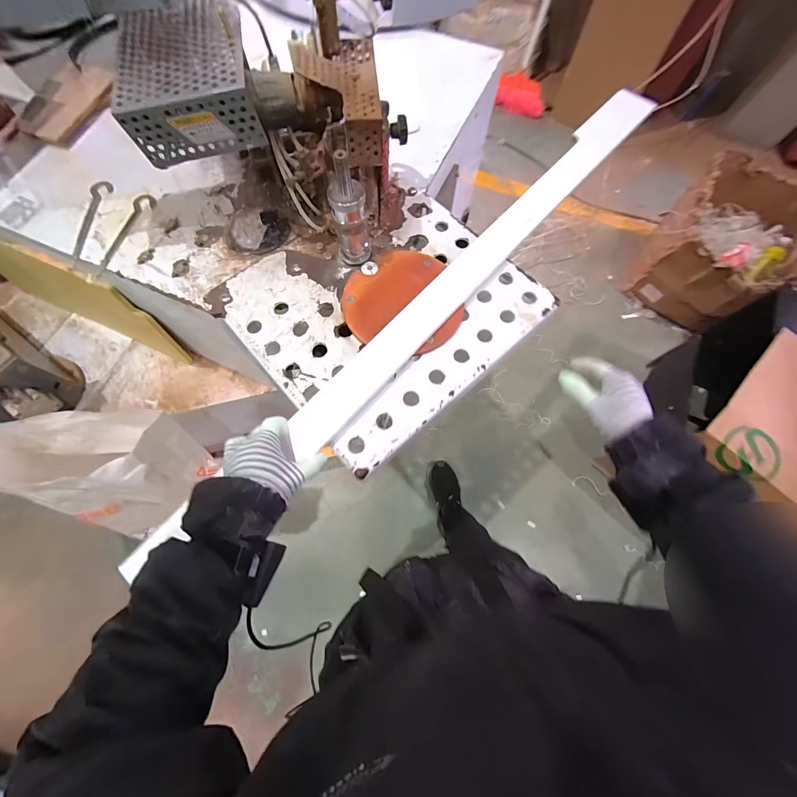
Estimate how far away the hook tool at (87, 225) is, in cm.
65.2
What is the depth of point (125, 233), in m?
0.641
